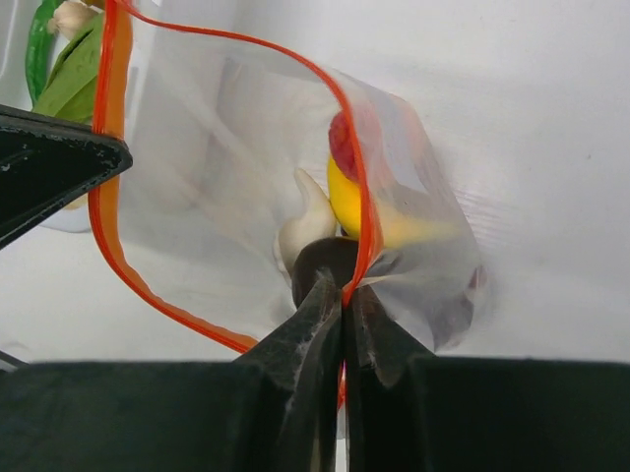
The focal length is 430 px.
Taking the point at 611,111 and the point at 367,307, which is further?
the point at 611,111

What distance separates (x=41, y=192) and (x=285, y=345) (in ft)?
0.489

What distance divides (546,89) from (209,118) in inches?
12.35

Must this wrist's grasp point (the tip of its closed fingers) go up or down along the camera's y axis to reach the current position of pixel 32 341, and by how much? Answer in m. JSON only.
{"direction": "down", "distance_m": 0.109}

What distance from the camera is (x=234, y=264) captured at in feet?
1.425

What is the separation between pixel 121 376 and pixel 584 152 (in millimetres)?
401

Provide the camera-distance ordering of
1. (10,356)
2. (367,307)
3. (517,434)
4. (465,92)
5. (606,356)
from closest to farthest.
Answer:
1. (517,434)
2. (367,307)
3. (606,356)
4. (465,92)
5. (10,356)

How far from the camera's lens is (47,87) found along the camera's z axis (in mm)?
475

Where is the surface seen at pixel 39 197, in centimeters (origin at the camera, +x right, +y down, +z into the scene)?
(-11.3, -1.6, 18.4)

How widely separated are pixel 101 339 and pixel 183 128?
0.267 meters

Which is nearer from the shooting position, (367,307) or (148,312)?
(367,307)

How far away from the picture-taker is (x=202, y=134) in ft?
1.393

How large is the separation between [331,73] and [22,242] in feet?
1.416

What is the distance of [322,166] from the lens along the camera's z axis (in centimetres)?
41.2

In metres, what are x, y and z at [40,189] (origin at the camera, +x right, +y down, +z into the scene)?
(-0.112, -0.019, 0.183)

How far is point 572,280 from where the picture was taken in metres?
0.341

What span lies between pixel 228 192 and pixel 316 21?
194 mm

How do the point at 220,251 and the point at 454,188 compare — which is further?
the point at 220,251

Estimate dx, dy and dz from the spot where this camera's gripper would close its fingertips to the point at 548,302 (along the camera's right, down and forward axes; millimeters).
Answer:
(190, 39, 198)

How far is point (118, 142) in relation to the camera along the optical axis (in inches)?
7.73

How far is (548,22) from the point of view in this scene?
35.5 centimetres

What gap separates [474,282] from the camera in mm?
366

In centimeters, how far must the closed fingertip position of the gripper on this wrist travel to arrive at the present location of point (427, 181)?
24.8

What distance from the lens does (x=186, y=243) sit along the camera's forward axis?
448 mm

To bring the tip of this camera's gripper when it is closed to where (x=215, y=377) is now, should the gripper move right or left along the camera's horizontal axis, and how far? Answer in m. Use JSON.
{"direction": "left", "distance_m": 0.019}

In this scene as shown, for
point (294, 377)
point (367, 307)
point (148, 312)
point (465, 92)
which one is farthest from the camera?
point (148, 312)

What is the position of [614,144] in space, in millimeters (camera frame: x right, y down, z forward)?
(252, -78, 334)
